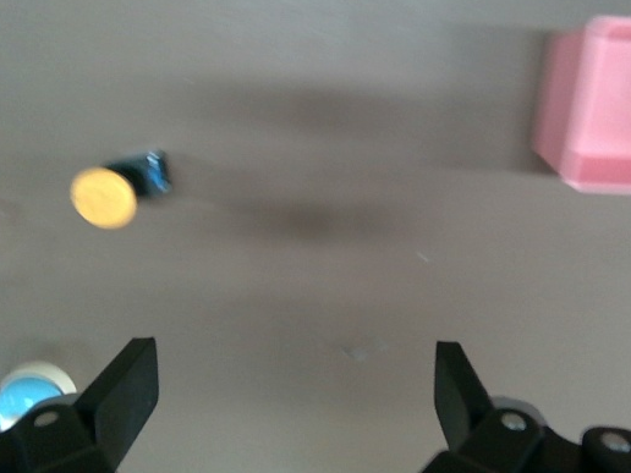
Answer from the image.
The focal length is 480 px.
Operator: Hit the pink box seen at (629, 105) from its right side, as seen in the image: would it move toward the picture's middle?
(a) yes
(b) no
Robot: a
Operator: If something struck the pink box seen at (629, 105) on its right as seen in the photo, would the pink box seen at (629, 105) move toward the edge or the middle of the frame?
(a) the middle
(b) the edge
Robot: a
